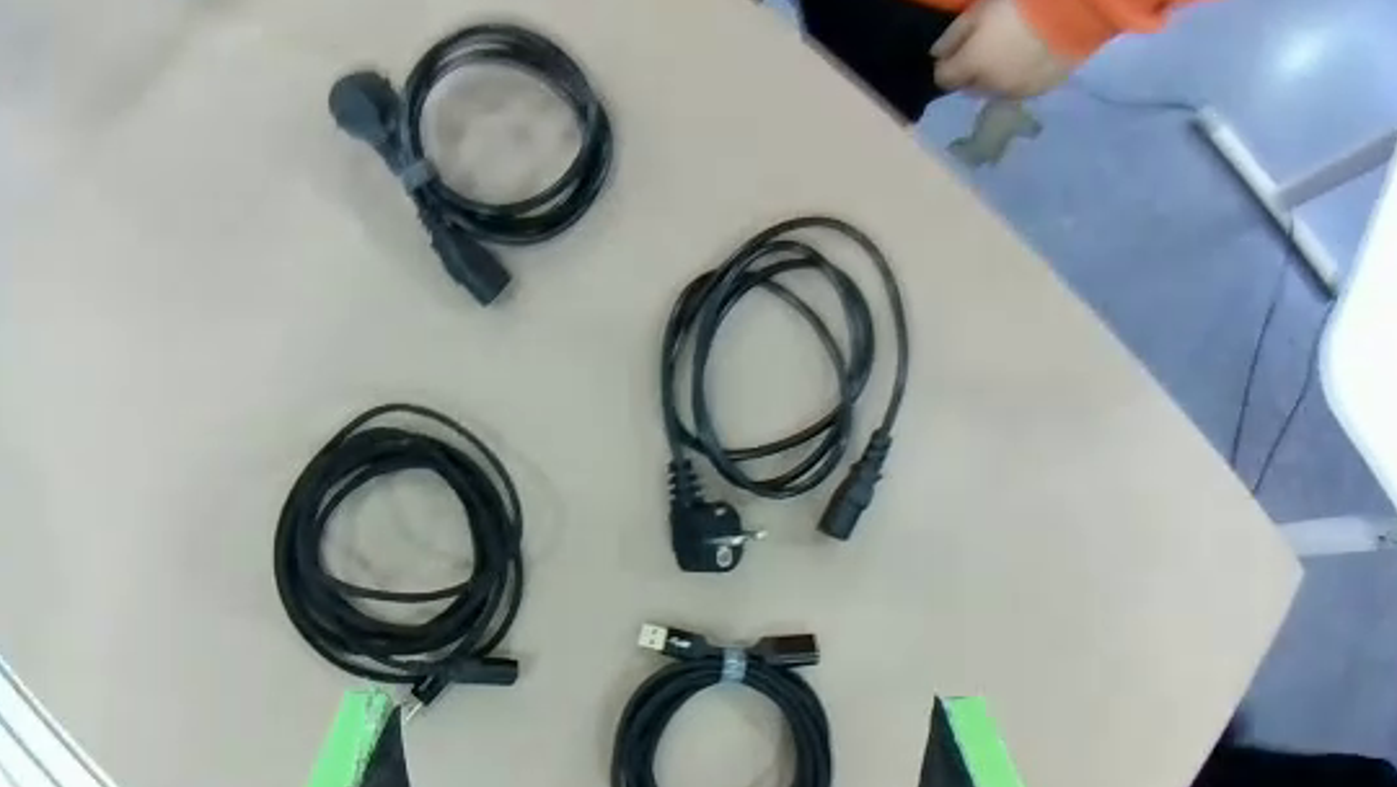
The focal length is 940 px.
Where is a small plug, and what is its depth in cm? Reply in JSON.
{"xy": [855, 493], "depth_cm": 49.3}
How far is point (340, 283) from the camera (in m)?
0.493
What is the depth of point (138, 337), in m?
0.474
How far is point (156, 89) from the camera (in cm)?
49.0
